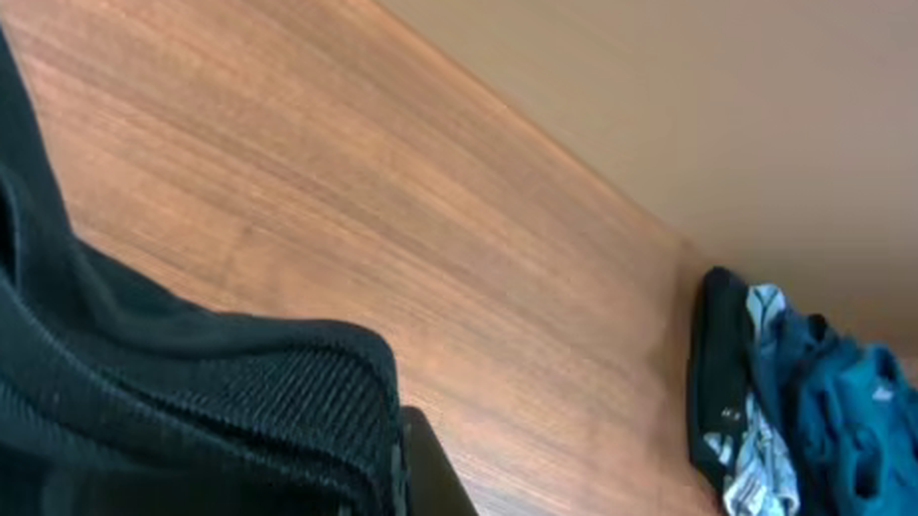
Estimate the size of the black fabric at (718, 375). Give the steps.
Actual span ≈ 24.4 cm
Edge pixels: (712, 484), (725, 268)
Span in the image = √((725 − 712)² + (484 − 268)²) = 216 px
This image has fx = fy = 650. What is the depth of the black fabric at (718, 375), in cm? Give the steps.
Depth = focal length × actual span / span in the image = 650 × 24.4 / 216 = 73.4 cm
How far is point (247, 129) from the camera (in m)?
0.475
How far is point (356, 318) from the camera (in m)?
0.473
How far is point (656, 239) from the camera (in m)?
0.775
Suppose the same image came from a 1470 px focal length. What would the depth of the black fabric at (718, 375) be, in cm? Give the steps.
Depth = focal length × actual span / span in the image = 1470 × 24.4 / 216 = 166.1 cm
